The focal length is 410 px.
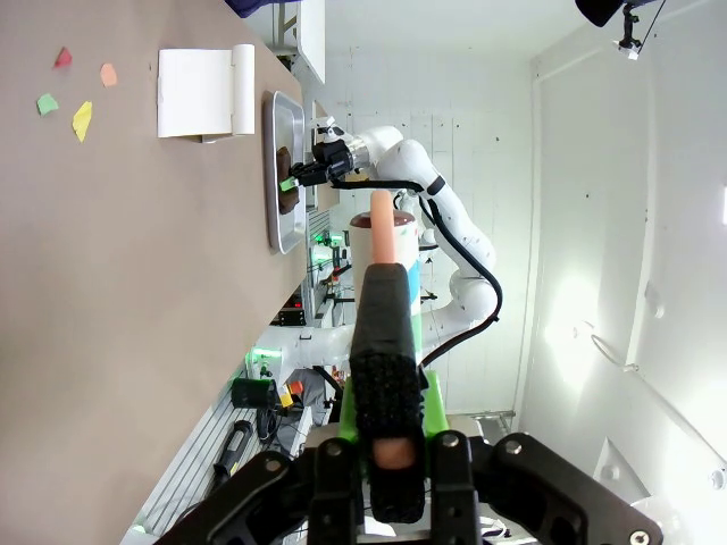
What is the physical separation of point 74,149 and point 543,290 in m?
4.33

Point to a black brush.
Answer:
(384, 340)

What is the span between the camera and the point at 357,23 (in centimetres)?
344.3

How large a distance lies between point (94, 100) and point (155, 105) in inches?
4.23

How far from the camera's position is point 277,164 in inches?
34.08

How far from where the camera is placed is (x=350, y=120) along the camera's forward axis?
4.15m

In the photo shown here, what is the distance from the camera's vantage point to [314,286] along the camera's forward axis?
7.996ft

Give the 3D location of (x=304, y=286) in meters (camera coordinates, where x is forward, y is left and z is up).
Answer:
(2.365, 0.388, 0.042)

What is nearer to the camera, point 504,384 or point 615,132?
point 615,132

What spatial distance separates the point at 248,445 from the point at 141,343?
0.79 metres

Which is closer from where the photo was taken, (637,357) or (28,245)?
(28,245)

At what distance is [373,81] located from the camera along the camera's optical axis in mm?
4008

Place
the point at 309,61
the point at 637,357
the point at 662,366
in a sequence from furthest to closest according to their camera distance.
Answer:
the point at 637,357, the point at 662,366, the point at 309,61

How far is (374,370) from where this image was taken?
106 mm

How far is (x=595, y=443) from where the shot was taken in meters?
2.79

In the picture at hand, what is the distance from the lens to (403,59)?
153.67 inches

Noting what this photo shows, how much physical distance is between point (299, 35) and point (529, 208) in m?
3.56

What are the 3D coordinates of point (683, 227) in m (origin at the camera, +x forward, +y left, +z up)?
(1.788, -1.719, 0.366)
